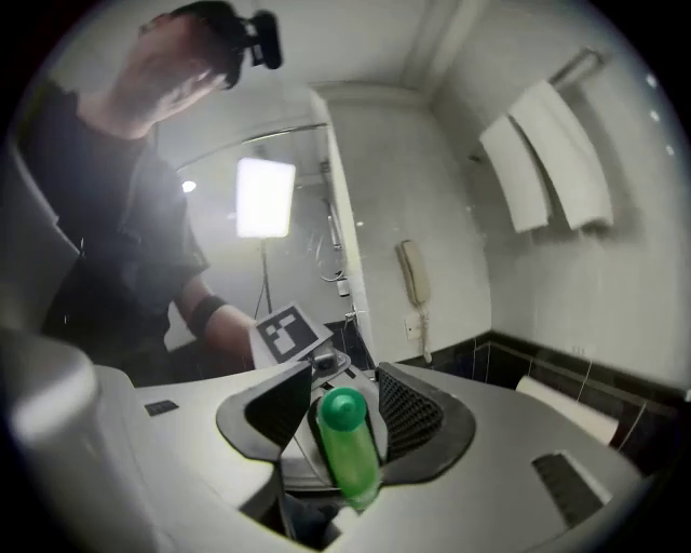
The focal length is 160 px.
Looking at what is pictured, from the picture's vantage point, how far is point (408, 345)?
0.56 metres

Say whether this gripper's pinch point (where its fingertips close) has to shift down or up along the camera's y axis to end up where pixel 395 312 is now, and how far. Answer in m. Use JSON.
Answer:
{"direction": "down", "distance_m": 0.066}

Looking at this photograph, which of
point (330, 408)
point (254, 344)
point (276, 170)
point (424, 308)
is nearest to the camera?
point (330, 408)

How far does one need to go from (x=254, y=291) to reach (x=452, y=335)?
1.35 m

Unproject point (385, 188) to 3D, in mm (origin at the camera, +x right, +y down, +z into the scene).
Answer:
(147, -342, 559)

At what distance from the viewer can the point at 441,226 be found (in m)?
0.57

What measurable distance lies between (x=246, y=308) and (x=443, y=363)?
1.39 metres

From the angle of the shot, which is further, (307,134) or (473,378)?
(307,134)

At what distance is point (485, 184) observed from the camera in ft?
1.61

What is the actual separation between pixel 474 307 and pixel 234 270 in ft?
5.30

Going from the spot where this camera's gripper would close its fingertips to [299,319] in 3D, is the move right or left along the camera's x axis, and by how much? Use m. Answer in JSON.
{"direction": "left", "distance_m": 0.048}

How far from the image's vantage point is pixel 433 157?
1.915ft

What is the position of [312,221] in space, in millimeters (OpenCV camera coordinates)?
(-237, -392, 1071)

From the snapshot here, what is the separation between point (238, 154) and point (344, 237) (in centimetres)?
99.1

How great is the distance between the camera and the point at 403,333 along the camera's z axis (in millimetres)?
557

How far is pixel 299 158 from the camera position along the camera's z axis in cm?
92.6

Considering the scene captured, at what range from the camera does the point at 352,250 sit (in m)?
0.66

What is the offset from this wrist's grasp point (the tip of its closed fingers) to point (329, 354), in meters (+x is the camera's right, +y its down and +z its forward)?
(-0.011, 0.027, 0.056)

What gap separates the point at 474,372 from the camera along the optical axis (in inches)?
23.15

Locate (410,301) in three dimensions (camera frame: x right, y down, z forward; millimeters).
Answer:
(227, 82, 555)

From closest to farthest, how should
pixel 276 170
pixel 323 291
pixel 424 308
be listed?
1. pixel 424 308
2. pixel 276 170
3. pixel 323 291

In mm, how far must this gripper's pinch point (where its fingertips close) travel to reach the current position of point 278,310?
108

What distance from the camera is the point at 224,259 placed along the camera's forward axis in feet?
3.92

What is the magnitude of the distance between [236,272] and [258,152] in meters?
0.93

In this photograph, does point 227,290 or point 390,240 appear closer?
point 390,240

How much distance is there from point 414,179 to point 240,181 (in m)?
0.80

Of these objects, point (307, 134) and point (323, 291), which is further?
point (323, 291)
